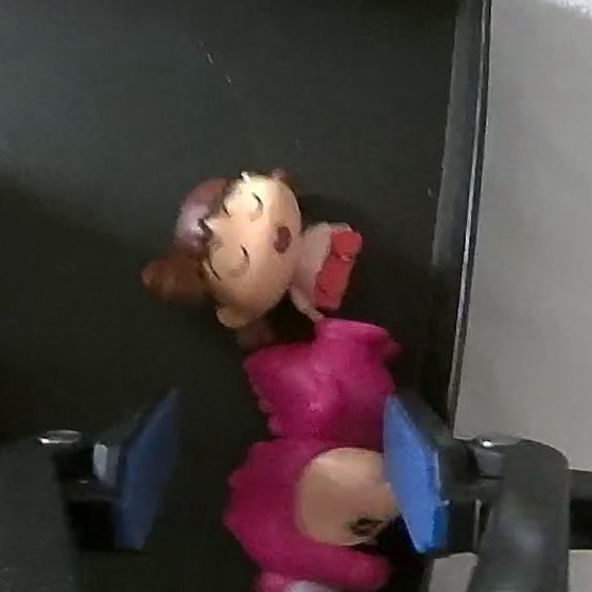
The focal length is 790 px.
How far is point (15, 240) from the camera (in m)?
0.204
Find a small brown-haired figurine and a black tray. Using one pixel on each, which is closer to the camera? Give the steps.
Small brown-haired figurine: at (242, 254), depth ≈ 17.3 cm
Black tray: at (12, 48), depth ≈ 22.2 cm
Depths: 17.3 < 22.2
Closer: small brown-haired figurine
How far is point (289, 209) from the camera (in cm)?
17.8
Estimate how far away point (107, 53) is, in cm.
22.0
